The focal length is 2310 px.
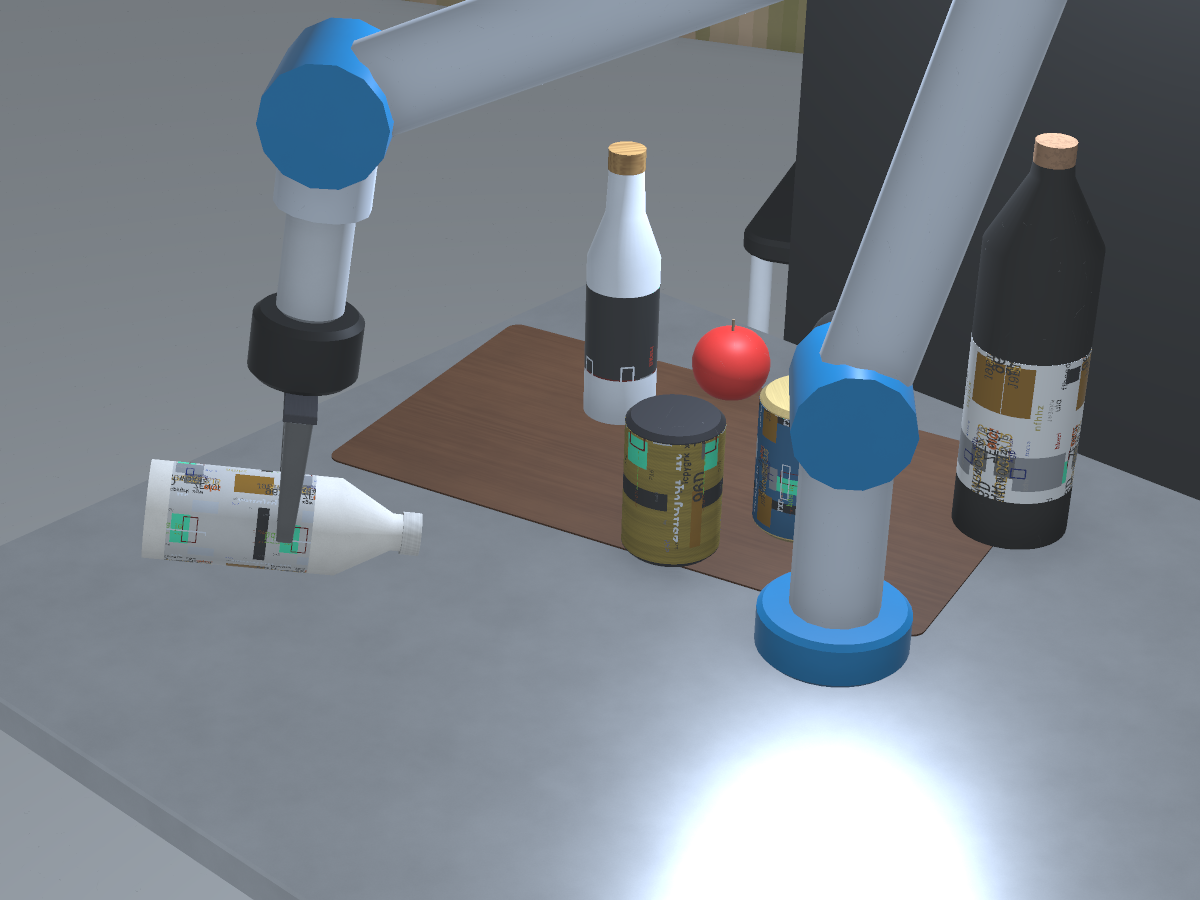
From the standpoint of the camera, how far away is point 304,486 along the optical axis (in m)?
1.58

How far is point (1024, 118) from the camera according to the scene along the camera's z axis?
7.091ft

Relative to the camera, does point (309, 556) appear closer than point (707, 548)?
Yes

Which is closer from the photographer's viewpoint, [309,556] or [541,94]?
[309,556]

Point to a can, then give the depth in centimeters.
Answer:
(673, 480), 166.8 centimeters

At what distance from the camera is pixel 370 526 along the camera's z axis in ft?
5.20

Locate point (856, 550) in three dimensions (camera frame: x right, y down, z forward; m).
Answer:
(0.172, 0.067, 1.545)

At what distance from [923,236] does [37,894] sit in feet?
4.73

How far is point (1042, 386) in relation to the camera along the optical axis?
1.68m

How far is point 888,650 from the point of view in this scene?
1.57 metres

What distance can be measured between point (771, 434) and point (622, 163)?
0.851 ft

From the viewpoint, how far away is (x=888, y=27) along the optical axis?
2.23 metres

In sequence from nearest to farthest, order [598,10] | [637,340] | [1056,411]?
[598,10] → [1056,411] → [637,340]

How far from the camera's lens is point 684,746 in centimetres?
151.4

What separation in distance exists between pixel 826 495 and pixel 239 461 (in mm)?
534

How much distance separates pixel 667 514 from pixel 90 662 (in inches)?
16.63

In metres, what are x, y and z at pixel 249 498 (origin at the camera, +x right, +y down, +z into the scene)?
(-0.237, 0.033, 1.564)

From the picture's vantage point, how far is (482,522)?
1761mm
